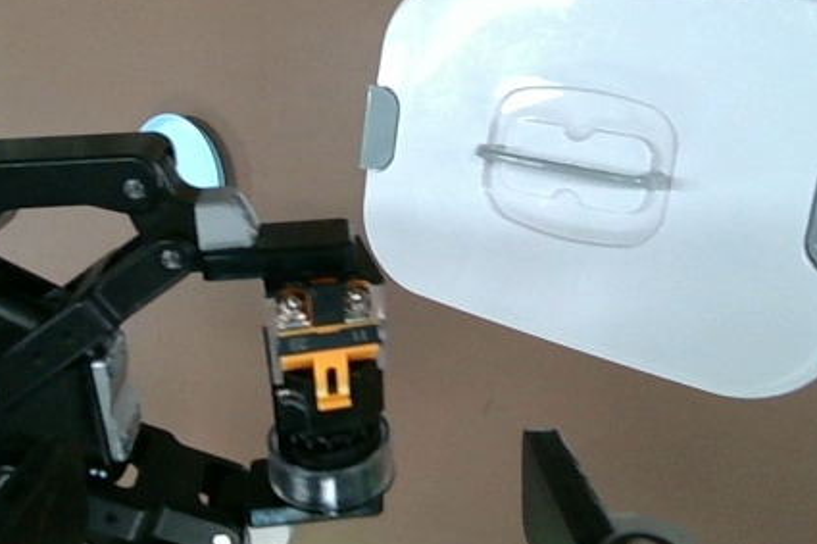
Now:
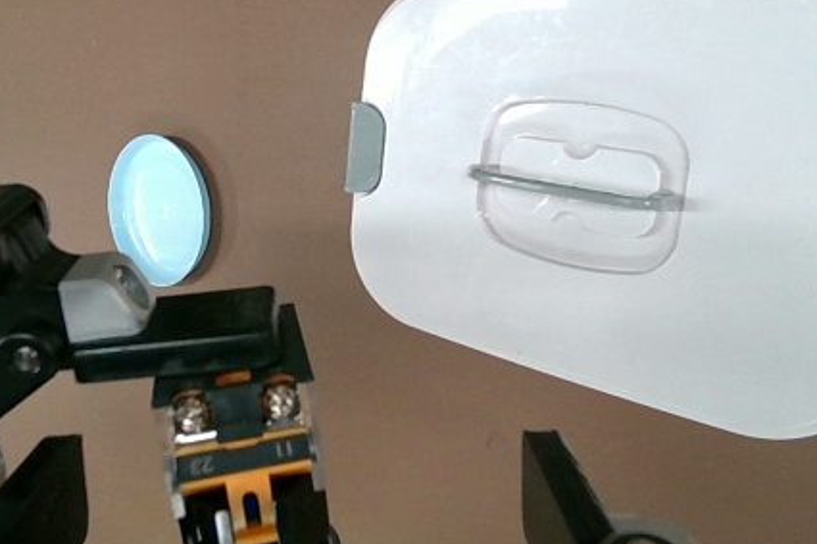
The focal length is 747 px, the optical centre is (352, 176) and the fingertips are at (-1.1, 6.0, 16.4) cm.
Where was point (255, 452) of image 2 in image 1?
[338, 336]
